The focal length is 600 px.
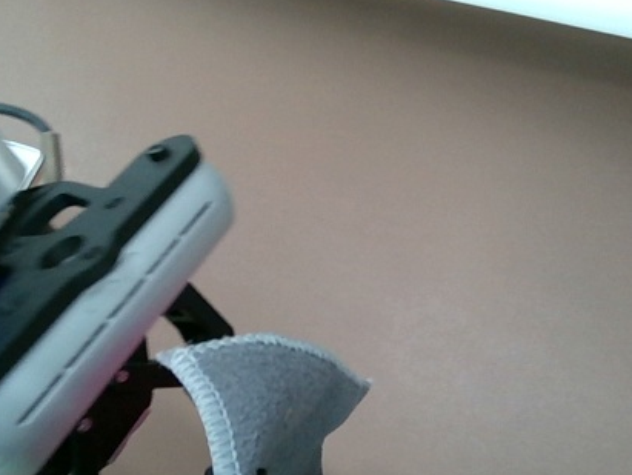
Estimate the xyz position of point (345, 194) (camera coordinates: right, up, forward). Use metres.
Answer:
(0.031, 0.045, 0.652)

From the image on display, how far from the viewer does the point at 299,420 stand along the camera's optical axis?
0.168m

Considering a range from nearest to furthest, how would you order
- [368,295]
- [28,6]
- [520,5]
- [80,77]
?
[368,295], [520,5], [80,77], [28,6]

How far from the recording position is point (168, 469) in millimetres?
578

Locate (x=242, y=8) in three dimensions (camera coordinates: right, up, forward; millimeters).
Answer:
(-101, 307, 823)

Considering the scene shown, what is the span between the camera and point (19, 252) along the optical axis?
0.572 ft

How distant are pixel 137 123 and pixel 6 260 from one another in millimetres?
657

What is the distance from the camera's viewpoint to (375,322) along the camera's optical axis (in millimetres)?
580

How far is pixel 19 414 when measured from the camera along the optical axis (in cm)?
14.5

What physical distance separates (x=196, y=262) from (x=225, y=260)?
467 mm

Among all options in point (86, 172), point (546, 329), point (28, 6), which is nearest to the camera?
point (546, 329)

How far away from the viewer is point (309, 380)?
6.68 inches

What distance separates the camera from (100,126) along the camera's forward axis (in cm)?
81.4

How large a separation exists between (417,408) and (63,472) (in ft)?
1.257

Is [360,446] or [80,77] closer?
[360,446]

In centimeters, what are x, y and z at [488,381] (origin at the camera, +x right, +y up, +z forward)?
(15.2, -12.8, 52.6)

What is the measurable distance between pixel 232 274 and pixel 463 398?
275 mm

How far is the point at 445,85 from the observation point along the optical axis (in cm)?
67.3

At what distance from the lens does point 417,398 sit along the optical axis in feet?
1.762

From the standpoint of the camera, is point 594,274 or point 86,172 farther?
point 86,172

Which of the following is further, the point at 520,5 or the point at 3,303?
the point at 520,5

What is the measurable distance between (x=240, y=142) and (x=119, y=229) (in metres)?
0.559

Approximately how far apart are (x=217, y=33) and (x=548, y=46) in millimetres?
416
